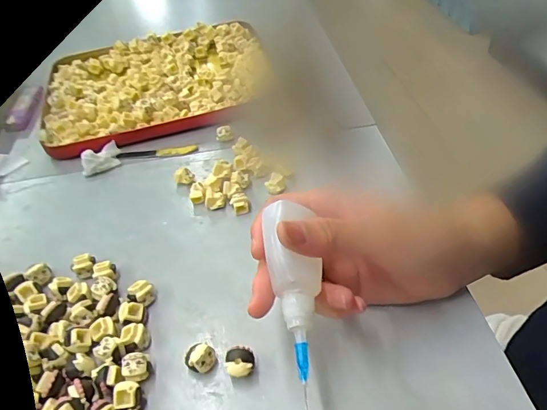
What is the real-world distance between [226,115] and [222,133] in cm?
3.7

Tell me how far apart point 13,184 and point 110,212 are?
0.109 m

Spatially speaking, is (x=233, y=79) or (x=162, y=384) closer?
(x=162, y=384)

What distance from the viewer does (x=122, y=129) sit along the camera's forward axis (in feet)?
1.386

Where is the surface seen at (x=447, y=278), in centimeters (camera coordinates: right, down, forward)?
(10.2, 4.3, 26.3)

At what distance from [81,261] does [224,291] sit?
103mm

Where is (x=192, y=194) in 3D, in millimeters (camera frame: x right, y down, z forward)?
(-65, -8, 359)

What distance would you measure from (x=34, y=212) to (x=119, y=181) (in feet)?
0.236

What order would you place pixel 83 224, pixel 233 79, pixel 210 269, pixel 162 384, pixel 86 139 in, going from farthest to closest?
pixel 233 79
pixel 86 139
pixel 83 224
pixel 210 269
pixel 162 384

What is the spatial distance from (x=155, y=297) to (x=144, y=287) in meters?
0.011

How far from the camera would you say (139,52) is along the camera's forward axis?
553 millimetres

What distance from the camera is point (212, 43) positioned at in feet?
1.848

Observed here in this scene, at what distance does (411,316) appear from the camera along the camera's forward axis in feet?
0.902

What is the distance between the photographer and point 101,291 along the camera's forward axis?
0.957ft

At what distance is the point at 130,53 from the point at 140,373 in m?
0.427

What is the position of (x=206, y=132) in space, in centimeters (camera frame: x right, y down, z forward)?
(-6.4, -7.0, 43.4)

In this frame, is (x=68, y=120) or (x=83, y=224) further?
(x=68, y=120)

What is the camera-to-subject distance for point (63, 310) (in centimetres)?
28.5

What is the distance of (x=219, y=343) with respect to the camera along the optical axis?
0.273m

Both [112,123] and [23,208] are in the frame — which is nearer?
[23,208]

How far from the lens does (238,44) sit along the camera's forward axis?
1.793 feet

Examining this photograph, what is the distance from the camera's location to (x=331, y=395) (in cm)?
24.2

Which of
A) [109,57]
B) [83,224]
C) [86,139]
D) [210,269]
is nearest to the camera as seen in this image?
[210,269]
